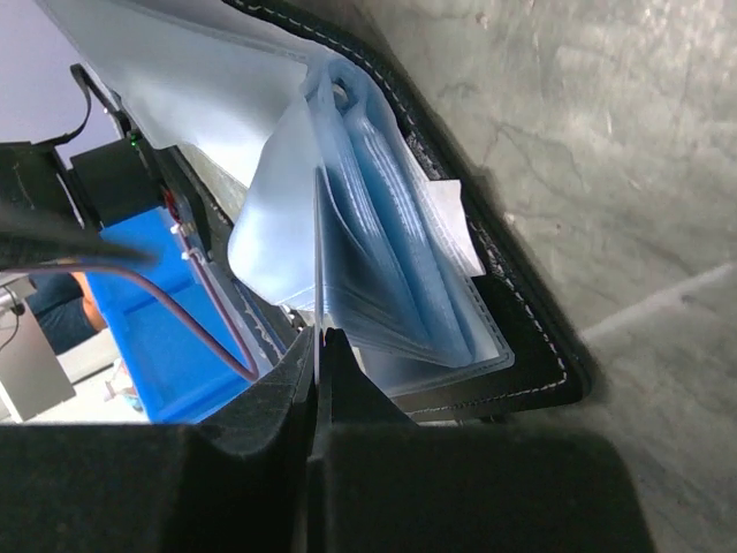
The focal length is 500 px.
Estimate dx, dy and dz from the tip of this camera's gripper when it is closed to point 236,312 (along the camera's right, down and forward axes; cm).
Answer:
(-10.1, 1.3, 27.8)

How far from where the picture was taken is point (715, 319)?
2.59 inches

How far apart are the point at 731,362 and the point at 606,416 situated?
1.16 inches

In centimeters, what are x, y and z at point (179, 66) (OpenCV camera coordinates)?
(-5.2, -5.8, 13.4)

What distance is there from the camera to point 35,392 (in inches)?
35.60

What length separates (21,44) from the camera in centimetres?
54.6

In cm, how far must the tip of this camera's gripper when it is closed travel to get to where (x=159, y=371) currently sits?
44.4

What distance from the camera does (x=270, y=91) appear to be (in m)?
0.125

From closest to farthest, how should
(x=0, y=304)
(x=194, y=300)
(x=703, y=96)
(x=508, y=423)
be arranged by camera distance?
(x=703, y=96) < (x=508, y=423) < (x=194, y=300) < (x=0, y=304)

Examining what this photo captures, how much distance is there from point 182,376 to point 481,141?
0.512 metres

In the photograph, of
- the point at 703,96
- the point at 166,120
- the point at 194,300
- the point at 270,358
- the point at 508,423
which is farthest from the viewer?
the point at 194,300

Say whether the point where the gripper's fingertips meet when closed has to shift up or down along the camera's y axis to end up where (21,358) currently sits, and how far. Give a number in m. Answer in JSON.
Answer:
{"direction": "down", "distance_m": 0.137}

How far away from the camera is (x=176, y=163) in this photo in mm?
366

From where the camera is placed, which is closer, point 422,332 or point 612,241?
point 612,241

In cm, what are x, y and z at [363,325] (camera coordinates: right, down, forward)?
(-0.1, 1.1, 11.2)

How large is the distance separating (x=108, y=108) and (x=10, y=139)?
0.859ft

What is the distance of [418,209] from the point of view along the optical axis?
0.331 feet

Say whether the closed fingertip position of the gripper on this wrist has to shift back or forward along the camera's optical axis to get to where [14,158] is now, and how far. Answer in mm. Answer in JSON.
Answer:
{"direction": "forward", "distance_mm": 197}

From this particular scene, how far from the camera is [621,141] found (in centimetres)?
6.6

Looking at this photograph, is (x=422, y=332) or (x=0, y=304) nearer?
(x=422, y=332)

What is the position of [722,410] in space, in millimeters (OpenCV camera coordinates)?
(49, 19, 71)

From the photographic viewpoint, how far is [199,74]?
0.133 meters

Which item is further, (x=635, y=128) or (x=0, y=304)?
(x=0, y=304)

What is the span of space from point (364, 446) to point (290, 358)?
0.083 meters

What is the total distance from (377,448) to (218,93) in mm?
128

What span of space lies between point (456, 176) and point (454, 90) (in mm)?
16

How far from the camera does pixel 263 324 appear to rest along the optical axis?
0.341 m
